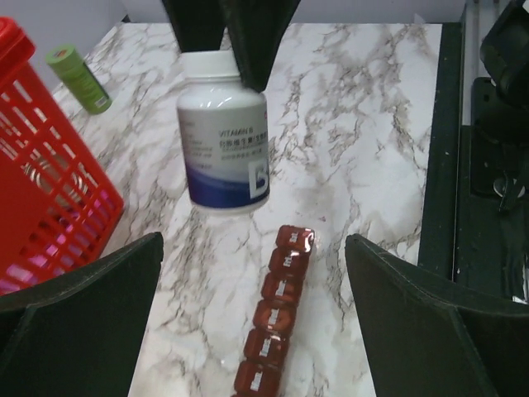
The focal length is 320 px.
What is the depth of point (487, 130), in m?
0.390
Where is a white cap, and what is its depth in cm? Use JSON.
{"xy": [201, 64], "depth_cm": 15.8}
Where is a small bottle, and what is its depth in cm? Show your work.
Position in the image: (70, 68)
Edge pixels: (68, 88), (90, 71)
Size in pixels = √((90 - 68)² + (88 - 71)²) = 28 px
True size ≈ 4.6 cm
Distance = focal length · true size / size in pixels = 320 · 4.6 / 28 = 52.6 cm
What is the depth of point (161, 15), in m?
0.765
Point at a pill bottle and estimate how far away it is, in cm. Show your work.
Position in the image: (221, 113)
Edge pixels: (219, 50), (226, 212)
Size in pixels = √((226 - 219)² + (212 - 50)²) = 162 px
True size ≈ 8.3 cm
Distance = focal length · true size / size in pixels = 320 · 8.3 / 162 = 16.4 cm
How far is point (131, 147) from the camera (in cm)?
51.6
